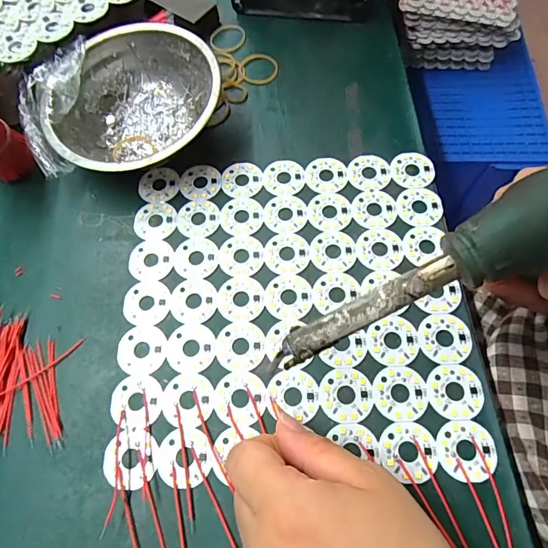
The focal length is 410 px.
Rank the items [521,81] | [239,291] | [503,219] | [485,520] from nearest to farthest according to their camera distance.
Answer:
[503,219], [485,520], [239,291], [521,81]

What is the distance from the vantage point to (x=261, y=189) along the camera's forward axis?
294 millimetres

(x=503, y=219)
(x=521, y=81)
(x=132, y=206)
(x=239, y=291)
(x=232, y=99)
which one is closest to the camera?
(x=503, y=219)

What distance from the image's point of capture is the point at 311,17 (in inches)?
14.19

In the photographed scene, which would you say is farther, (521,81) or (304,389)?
(521,81)

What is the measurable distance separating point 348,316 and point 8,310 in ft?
0.732

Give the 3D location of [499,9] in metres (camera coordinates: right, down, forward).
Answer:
(0.458, -0.539, 0.824)

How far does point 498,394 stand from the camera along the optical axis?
284 mm

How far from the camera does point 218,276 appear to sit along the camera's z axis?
0.269 m

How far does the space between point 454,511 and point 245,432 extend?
116mm

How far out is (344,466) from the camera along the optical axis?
0.183 m

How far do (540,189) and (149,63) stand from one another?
296mm

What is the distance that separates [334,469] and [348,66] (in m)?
0.308

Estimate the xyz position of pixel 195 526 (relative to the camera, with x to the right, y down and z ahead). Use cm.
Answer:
(-4.1, 13.3, 21.4)

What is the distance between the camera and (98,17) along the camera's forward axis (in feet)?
1.018

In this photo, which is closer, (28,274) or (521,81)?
(28,274)

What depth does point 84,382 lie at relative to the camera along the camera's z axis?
0.249 m

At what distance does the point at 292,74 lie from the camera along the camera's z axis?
13.37 inches

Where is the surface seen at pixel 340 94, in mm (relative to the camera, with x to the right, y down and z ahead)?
(54, -146, 330)

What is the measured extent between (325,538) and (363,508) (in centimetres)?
2.0

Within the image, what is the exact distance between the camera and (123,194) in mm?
300

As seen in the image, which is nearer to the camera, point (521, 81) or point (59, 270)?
point (59, 270)

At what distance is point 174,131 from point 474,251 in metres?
0.242
